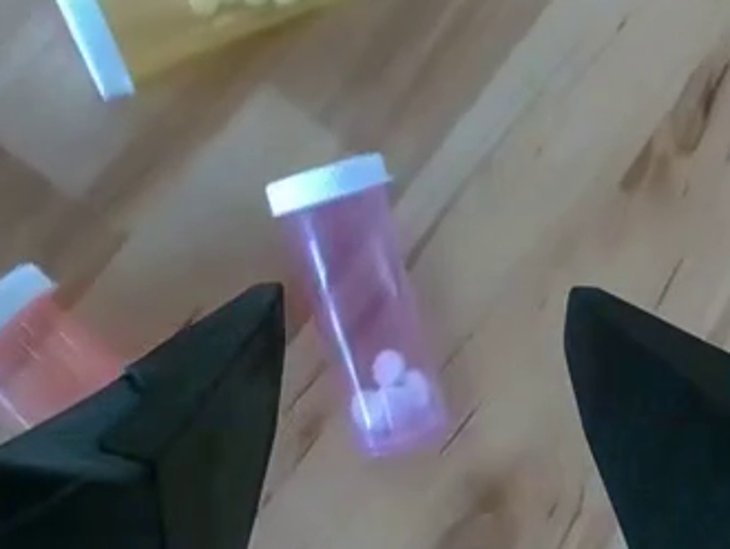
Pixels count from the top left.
Input: Which is horizontally closer to the left edge of the image, the pink bottle at (368,306) or the red bottle at (16,353)?
Output: the red bottle
Input: Making a two-panel strip of the red bottle at (16,353) and the pink bottle at (368,306) arranged as they are in the photo, which panel goes on the right, the red bottle at (16,353) or the pink bottle at (368,306)?
Output: the pink bottle
